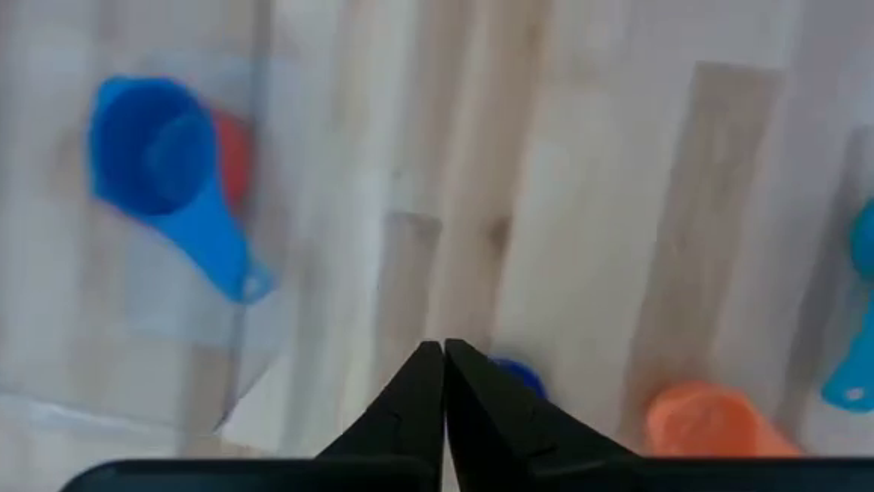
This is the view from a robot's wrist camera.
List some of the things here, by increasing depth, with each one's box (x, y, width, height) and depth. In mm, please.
1. orange plastic cup: [646, 382, 157, 75]; 284 mm
2. blue measuring scoop: [89, 77, 186, 228]; 324 mm
3. dark blue round object: [91, 78, 126, 138]; 325 mm
4. red plastic object: [211, 109, 43, 107]; 335 mm

